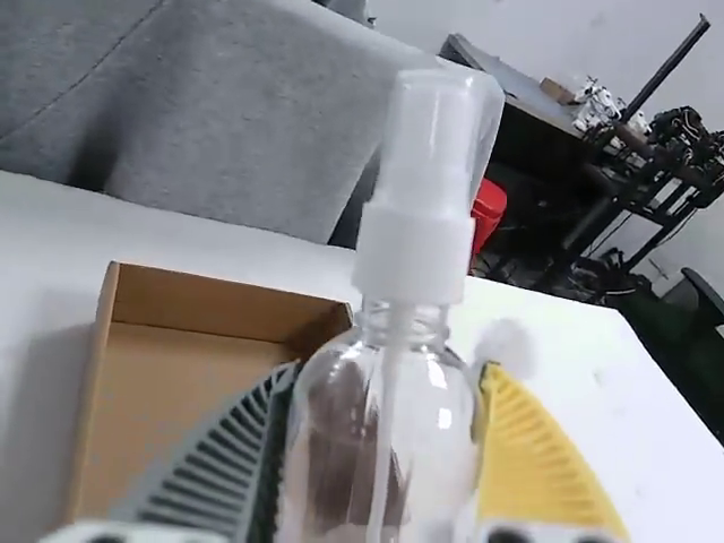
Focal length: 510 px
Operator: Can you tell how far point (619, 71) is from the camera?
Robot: ~1841 millimetres
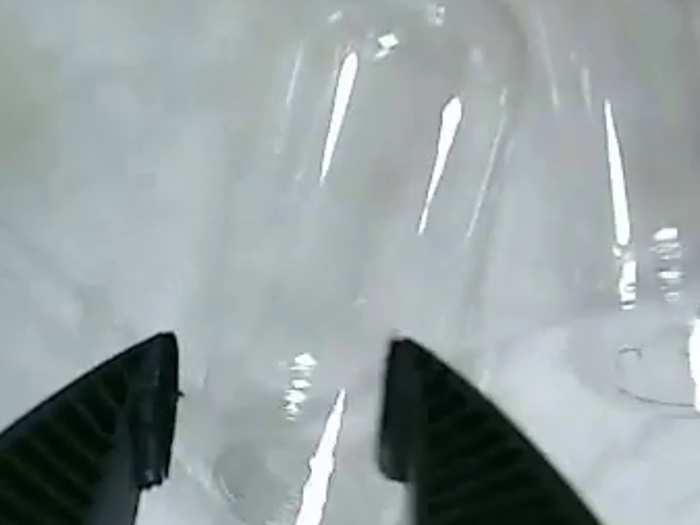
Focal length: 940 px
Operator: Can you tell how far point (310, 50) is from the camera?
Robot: ~185 millimetres
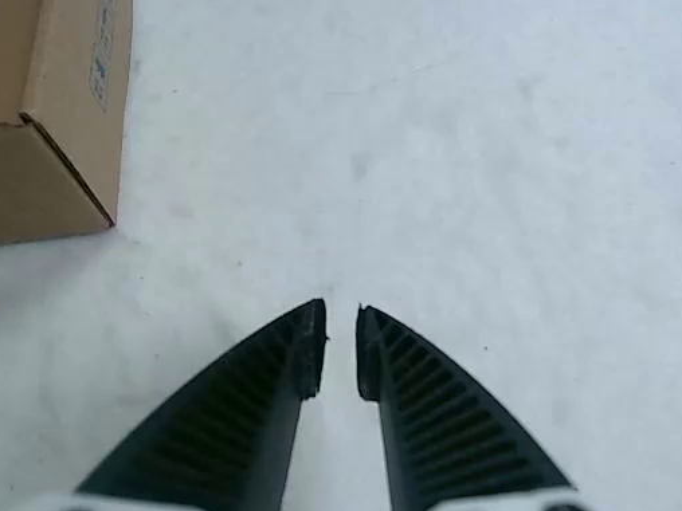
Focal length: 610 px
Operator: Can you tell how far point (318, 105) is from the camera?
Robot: ~226 millimetres
